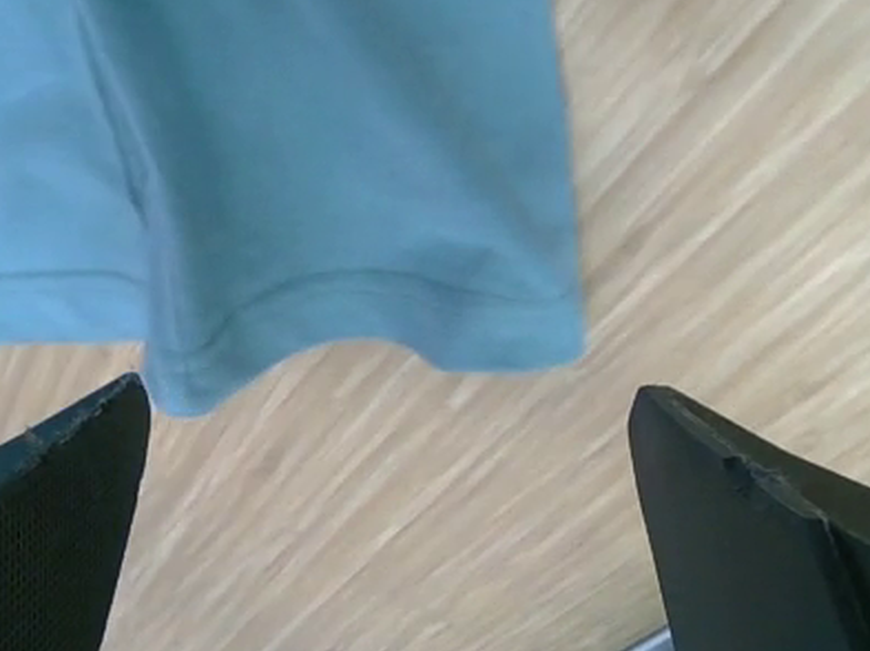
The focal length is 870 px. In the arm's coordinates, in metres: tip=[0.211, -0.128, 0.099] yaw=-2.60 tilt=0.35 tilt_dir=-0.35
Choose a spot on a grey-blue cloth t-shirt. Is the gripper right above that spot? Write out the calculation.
Grey-blue cloth t-shirt: pixel (160, 49)
Where the gripper would land: (478, 165)
Gap right in the picture ~ -0.082 m
Gap up in the picture ~ 0.025 m
Picture right, in the arm's axes = (cos(yaw), sin(yaw)) = (cos(-2.60), sin(-2.60)) = (-0.857, -0.516)
Picture up, in the arm's axes = (-sin(yaw), cos(yaw)) = (0.516, -0.857)
Move = gap right * picture right + gap up * picture up = -0.082 * (-0.857, -0.516) + 0.025 * (0.516, -0.857) = (0.083, 0.021) m
Goal = tip + move = (0.211, -0.128) + (0.083, 0.021) = (0.294, -0.107) m
Length of the move = sqrt(0.083**2 + 0.021**2) = 0.086 m
Lined up (within 0.02 m)? 0.086 >= 0.02, so no
